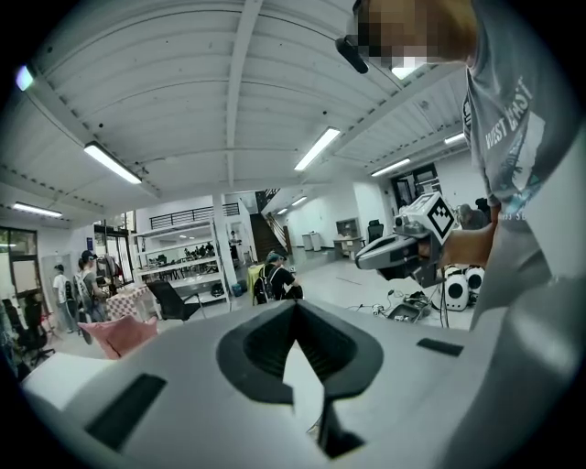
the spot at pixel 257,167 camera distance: 279.6 centimetres
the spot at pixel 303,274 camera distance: 354.5 centimetres
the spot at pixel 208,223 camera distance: 271.7 centimetres
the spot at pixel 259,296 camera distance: 153.4 centimetres
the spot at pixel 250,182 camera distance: 329.1 centimetres
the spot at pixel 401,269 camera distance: 21.4 centimetres
